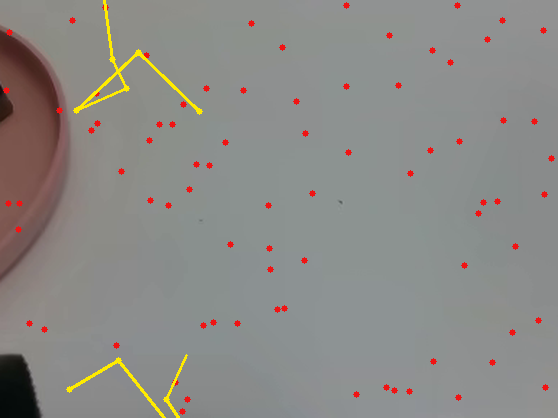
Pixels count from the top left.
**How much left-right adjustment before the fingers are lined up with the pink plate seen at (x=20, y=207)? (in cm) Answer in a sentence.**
The side offset from the fingertips to the pink plate seen at (x=20, y=207) works out to 17.9 centimeters left.

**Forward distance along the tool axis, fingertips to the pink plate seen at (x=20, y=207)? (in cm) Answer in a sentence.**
To be level with the pink plate seen at (x=20, y=207), the gripper must still advance 30.7 centimeters.

